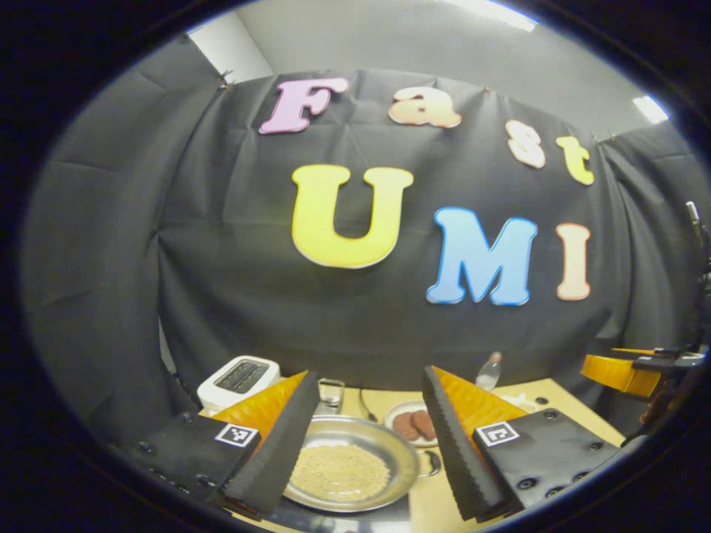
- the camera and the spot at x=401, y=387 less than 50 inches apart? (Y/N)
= Y
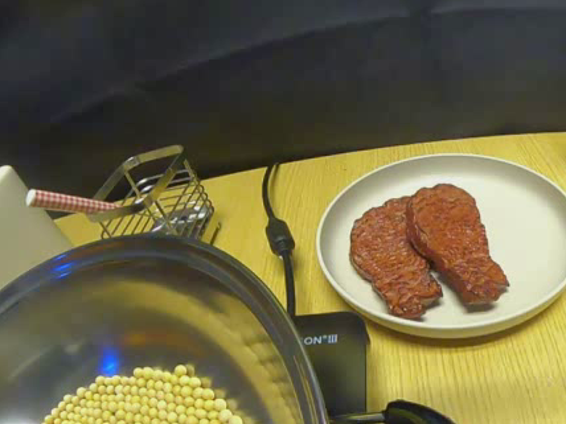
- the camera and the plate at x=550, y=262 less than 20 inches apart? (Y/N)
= Y
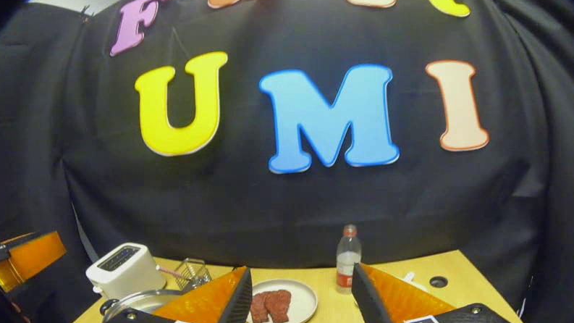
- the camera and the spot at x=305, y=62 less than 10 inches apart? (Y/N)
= N
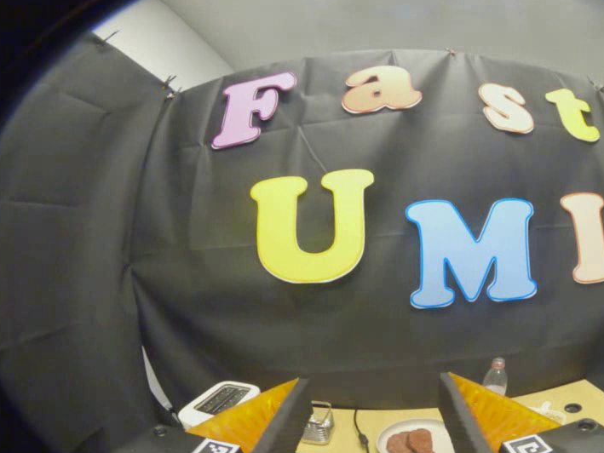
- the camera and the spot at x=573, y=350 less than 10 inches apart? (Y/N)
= N
